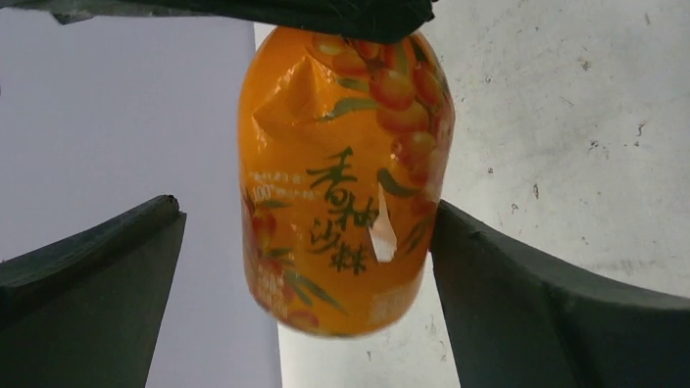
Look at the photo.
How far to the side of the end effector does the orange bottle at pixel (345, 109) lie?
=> Right 0.5 inches.
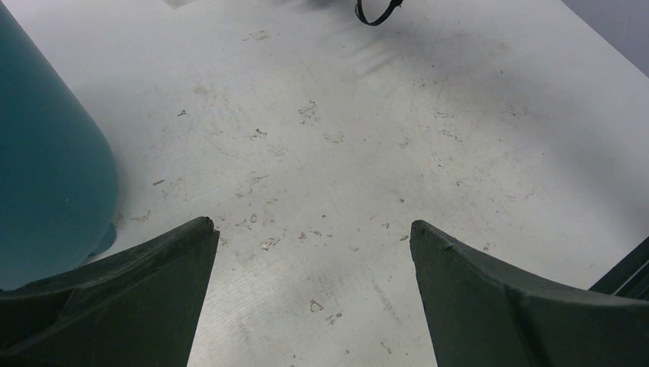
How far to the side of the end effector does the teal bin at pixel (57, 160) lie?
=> Left 7.0 inches.
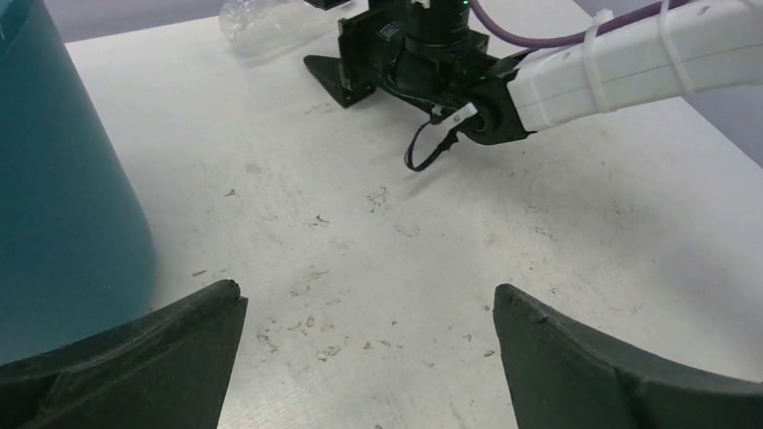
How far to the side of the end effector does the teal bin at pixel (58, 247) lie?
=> Left 6.3 inches.
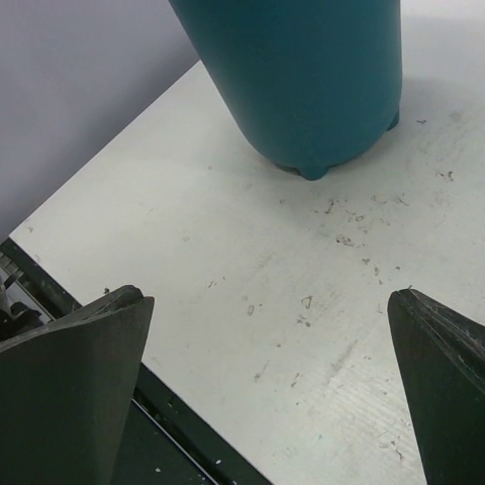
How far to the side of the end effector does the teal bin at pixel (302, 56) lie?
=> Right 1.0 inches.
